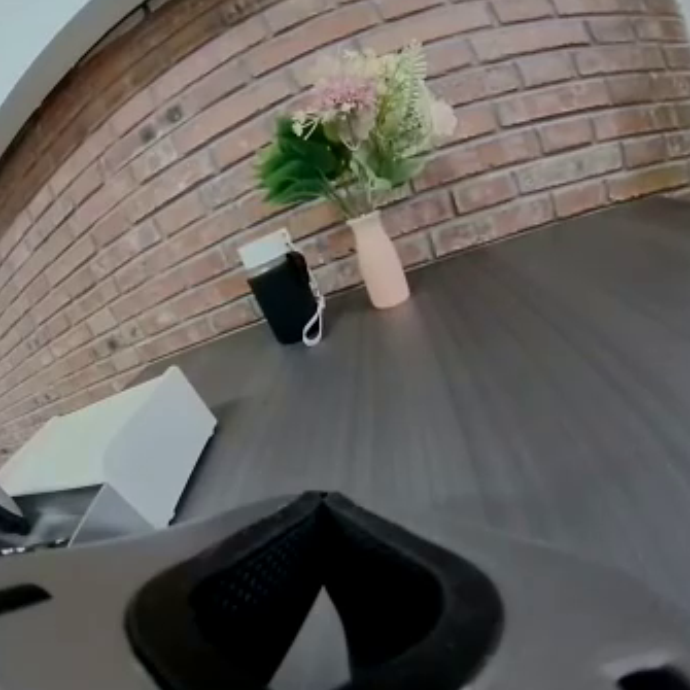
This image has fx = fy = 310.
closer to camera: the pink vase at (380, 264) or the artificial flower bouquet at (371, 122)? artificial flower bouquet
